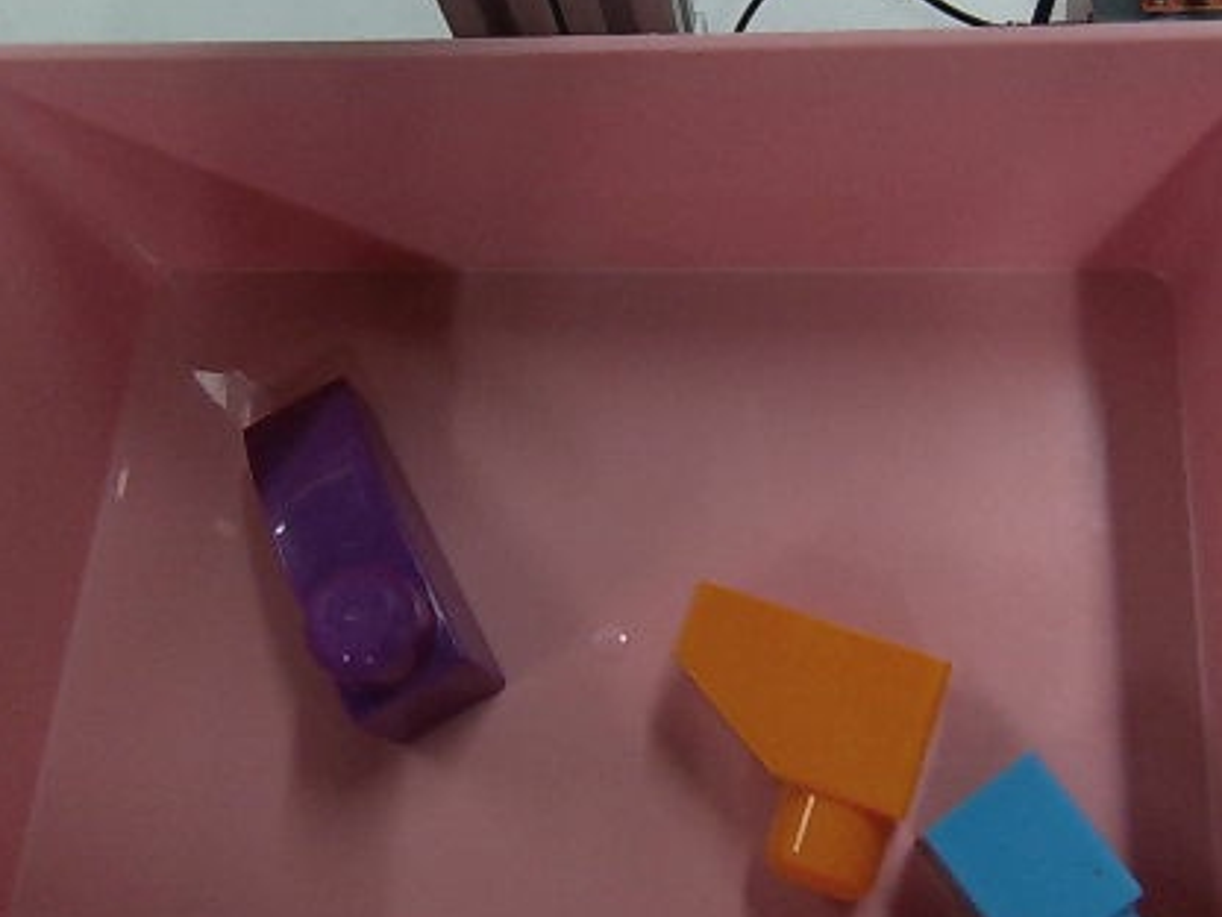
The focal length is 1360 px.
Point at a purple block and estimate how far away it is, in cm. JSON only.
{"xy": [395, 633], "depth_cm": 30.7}
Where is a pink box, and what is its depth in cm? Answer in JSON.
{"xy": [941, 342], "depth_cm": 37.8}
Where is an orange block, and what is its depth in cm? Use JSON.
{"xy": [829, 706], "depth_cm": 31.3}
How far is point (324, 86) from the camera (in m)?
0.325
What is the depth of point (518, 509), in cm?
37.3
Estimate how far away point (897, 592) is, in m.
0.354
